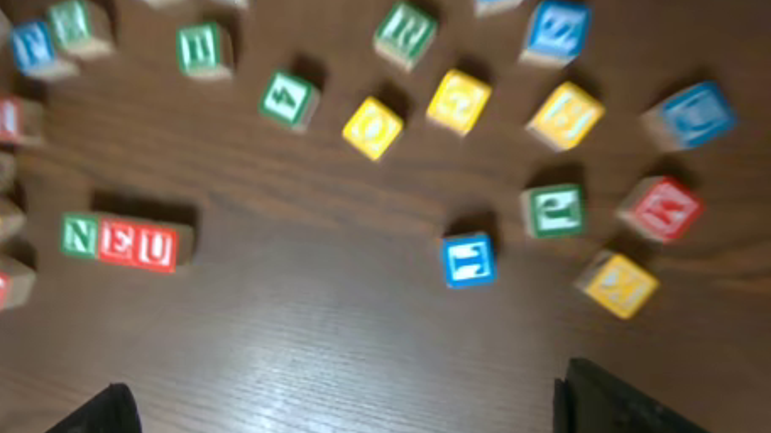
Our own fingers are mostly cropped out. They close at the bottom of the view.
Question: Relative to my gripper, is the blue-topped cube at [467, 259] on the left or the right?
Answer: right

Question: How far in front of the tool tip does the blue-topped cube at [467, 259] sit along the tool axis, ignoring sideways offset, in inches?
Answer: 9.4 in

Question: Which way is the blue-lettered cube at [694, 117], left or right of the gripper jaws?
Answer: right

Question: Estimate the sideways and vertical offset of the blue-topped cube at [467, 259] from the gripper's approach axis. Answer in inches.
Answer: 3.3 in right / 4.0 in down

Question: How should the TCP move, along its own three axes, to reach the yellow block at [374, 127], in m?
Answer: 0.025 m right / 0.026 m down / 0.279 m forward

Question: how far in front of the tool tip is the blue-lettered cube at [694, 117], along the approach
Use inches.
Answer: 9.8 in

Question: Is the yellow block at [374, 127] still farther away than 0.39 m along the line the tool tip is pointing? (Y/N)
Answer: N

